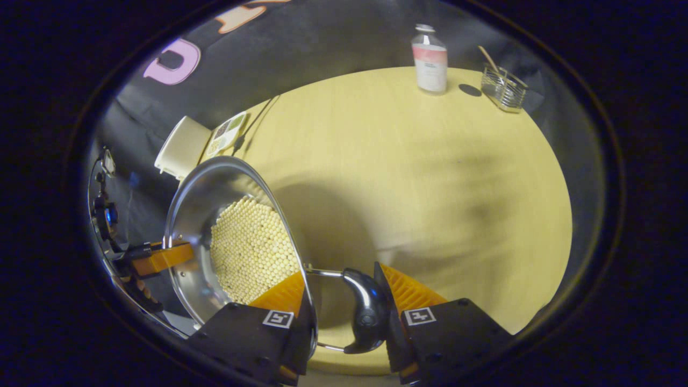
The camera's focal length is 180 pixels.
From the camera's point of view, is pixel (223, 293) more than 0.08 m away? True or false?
true
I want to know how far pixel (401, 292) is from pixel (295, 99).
About 0.49 m apart.
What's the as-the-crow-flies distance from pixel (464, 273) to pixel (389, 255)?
~0.10 m
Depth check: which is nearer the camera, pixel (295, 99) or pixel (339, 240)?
Closer: pixel (339, 240)
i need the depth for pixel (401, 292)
It's roughly 0.09 m from the lens.
